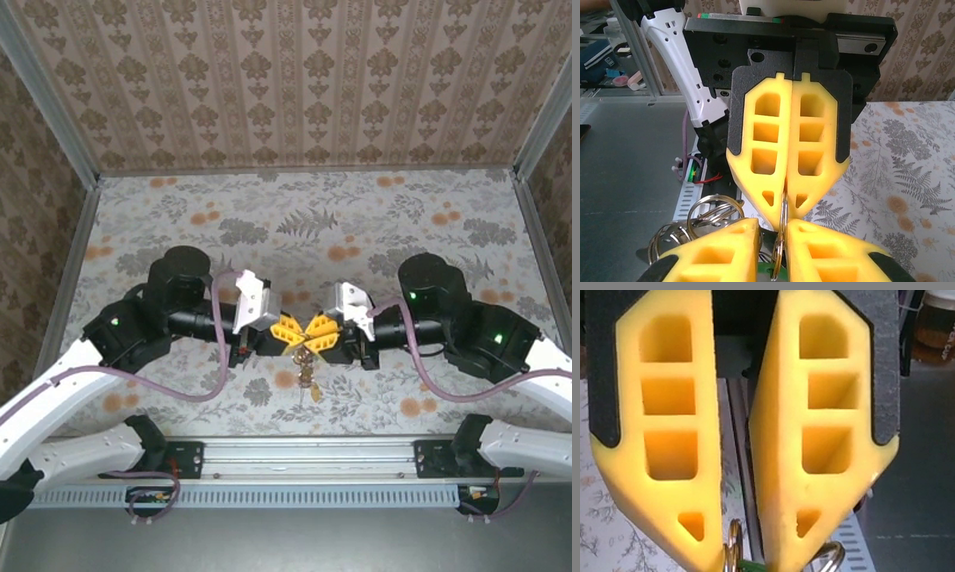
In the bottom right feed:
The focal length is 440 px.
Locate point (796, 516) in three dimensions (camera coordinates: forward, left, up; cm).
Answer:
(9.3, -0.6, -1.8)

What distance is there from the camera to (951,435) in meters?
0.667

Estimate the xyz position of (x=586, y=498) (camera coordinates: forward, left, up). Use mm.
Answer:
(510, 221, -82)

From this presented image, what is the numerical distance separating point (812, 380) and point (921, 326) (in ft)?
2.428

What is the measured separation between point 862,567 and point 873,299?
1.405ft

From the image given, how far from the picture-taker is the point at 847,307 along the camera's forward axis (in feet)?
0.332

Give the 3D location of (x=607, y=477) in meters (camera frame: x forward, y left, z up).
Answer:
(0.085, 0.032, -0.009)

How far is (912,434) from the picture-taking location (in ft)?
2.170

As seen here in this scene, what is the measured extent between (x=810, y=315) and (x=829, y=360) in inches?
0.44

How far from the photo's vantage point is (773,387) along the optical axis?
0.102 m

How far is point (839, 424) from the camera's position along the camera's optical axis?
0.096 m

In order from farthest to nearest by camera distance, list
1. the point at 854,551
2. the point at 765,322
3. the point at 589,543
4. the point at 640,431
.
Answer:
the point at 854,551 → the point at 589,543 → the point at 765,322 → the point at 640,431

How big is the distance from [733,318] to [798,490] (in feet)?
0.208

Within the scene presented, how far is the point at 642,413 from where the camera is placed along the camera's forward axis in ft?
0.285

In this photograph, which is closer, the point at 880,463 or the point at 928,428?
the point at 880,463

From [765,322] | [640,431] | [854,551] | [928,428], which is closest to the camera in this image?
[640,431]

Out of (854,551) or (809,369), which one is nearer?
(809,369)

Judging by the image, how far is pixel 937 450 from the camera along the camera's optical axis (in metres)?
0.640

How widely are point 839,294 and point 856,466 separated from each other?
3.9cm

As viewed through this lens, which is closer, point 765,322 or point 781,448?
point 781,448

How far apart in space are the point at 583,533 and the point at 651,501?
1.450 feet

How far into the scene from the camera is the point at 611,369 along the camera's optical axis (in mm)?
87

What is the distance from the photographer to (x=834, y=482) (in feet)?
0.309
